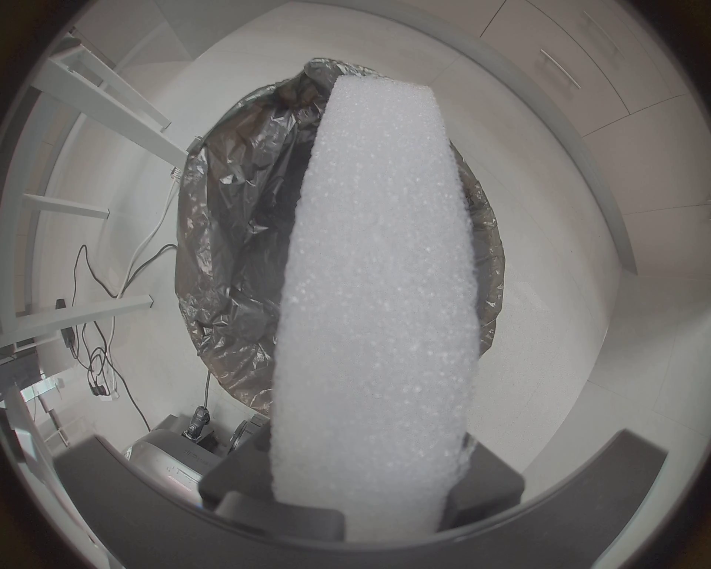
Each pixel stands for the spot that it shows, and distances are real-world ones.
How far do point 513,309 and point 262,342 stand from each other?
53.6 centimetres

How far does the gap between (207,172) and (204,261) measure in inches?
2.04

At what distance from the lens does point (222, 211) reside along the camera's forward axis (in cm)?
9.4

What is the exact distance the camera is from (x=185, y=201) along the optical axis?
3.23 inches

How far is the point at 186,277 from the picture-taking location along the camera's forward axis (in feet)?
0.305

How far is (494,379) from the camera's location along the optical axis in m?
0.402

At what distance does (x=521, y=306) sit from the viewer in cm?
39.4

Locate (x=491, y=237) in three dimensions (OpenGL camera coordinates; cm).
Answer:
(9.8, 3.4, -11.8)

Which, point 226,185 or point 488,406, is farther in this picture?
point 488,406

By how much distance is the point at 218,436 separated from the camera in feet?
1.172

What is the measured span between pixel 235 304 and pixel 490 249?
0.171 meters

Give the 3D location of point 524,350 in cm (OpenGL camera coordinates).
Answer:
(47.0, -18.0, -40.5)

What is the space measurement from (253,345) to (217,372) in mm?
36

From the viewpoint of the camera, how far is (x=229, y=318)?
0.097 metres

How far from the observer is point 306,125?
0.334 ft

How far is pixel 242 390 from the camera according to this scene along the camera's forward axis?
107 mm

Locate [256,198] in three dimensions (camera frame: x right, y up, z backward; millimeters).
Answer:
(-63, 56, -108)

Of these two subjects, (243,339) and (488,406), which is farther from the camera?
(488,406)

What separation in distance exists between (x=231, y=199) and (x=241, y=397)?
0.421ft

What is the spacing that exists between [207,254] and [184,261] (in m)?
0.020
